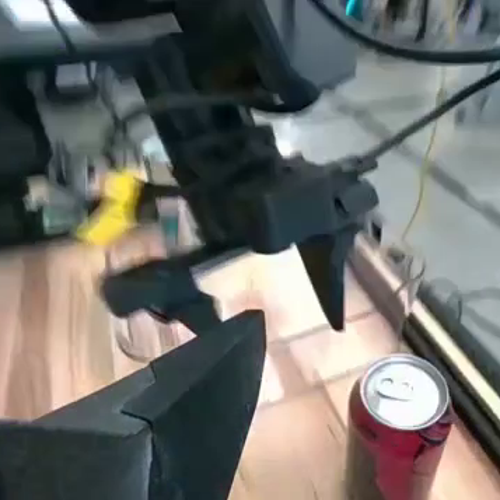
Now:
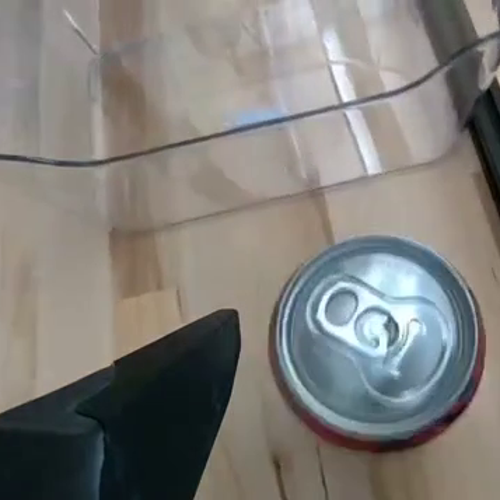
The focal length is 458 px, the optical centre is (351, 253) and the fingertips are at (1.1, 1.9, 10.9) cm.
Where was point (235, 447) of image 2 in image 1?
out of view
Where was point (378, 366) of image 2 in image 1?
[406, 403]
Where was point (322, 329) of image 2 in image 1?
[378, 393]
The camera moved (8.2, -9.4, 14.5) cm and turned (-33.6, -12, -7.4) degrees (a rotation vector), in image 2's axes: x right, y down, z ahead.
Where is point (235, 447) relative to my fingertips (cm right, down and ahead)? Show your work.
Same point in image 1: out of view, so can't triangulate
Estimated depth ≈ 22.8 cm
Right of the camera = (x - centre x) × depth / focal length = (235 - 351) × 22.8 / 458 = -5.8 cm
Down from the camera = (y - centre y) × depth / focal length = (447 - 253) × 22.8 / 458 = 9.7 cm
From the fingertips = (right, down, depth) - fingertips = (-5.8, 9.7, 22.8) - (1.1, 1.9, 10.9) = (-6.9, 7.8, 11.9) cm
Between the fingers? no
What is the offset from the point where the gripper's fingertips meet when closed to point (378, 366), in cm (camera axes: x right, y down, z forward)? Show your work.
Same point in image 1: (406, 403)
Lens distortion: small
With the camera's turn undone = (406, 403) rotated by (33.6, 12, 7.4) degrees = (505, 139)
Shift in y = 139 - 366 = -227 px
Pixels from centre = 139 - 253 = -114 px
Depth = (focal length × move down - pixels from centre × move ahead) / shift = (458 × (-9.4) - (-114) × 14.5) / (-227) = (-4305.2 - (-1653)) / (-227) = -2652.2 / (-227) = 11.7 cm
Right of the camera = (x - centre x) × depth / focal length = (378 - 351) × 11.7 / 458 = 0.7 cm
Down from the camera = (y - centre y) × depth / focal length = (366 - 253) × 11.7 / 458 = 2.9 cm
From the fingertips = (right, down, depth) - fingertips = (0.7, 2.9, 11.7) - (1.1, 1.9, 10.9) = (-0.4, 1.0, 0.8) cm
Between the fingers? maybe
